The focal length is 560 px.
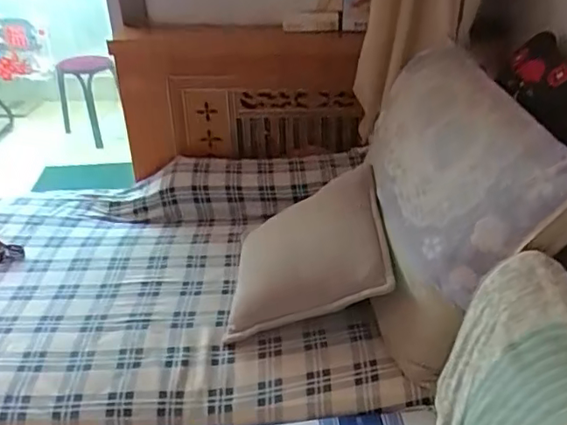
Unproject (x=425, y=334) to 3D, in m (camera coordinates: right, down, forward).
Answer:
(0.301, 0.258, 1.163)

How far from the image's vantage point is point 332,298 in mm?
1232

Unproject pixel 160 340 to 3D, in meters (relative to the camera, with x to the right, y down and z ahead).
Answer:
(-0.286, 0.300, 1.325)

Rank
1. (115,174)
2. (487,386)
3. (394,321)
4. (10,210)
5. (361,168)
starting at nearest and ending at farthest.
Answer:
(487,386)
(394,321)
(361,168)
(10,210)
(115,174)

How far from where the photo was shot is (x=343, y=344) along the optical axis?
127.2 centimetres

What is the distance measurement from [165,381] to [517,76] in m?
1.07

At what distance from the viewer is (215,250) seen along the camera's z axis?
5.216ft

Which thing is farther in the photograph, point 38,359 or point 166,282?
point 166,282

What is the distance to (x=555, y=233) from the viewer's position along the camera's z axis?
0.92m

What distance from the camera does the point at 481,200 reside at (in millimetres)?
1024

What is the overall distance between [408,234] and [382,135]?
378 mm

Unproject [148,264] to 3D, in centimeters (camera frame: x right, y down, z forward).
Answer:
(-36.9, 14.3, 155.4)

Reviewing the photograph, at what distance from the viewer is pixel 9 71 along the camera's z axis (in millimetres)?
2008

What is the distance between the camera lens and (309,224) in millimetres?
1421

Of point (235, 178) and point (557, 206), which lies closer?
point (557, 206)

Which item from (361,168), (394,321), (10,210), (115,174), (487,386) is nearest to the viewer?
(487,386)

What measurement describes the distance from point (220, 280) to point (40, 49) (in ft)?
3.52

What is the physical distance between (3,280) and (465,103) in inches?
48.57

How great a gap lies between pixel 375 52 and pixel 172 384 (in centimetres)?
130.8

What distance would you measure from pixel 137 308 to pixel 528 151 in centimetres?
97.1

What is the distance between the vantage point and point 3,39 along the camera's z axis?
1.94 m

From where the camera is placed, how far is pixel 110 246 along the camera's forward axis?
163.7cm

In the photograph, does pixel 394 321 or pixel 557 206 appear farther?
pixel 394 321
